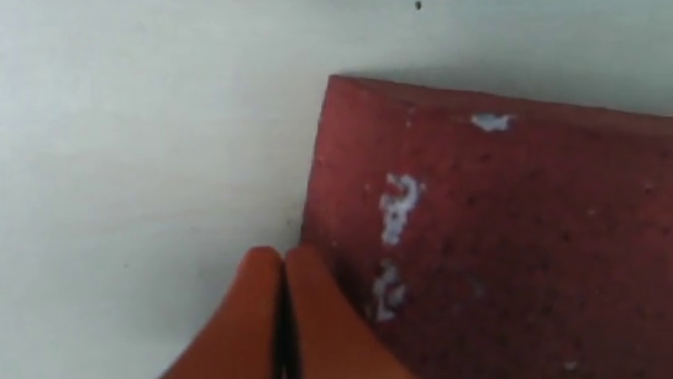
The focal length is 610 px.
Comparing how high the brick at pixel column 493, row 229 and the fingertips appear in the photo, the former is higher.
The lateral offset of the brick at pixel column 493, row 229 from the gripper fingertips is 3.5 cm right.
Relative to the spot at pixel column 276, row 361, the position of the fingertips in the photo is higher.
